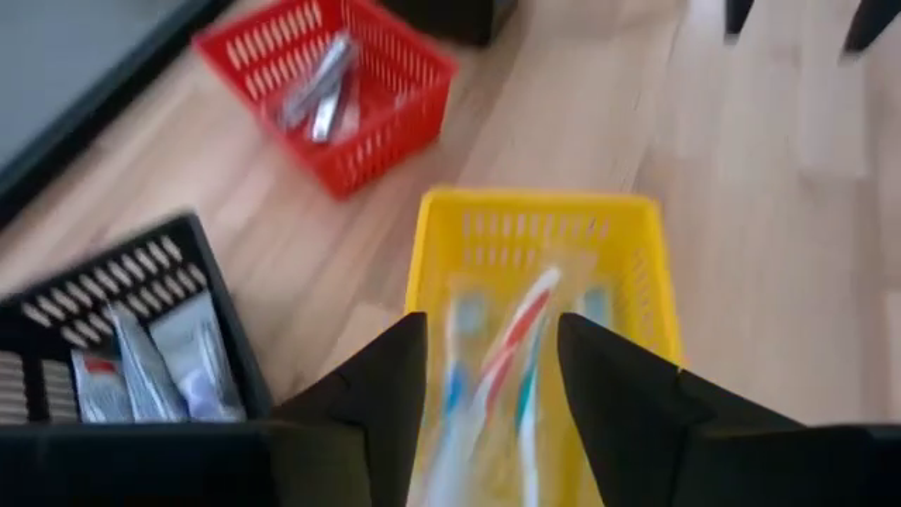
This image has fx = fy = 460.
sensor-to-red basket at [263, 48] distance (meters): 0.328
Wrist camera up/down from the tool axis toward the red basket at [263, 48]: up
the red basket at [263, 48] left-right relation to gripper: left
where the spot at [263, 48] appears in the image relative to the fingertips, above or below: above
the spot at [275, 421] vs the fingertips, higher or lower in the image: lower
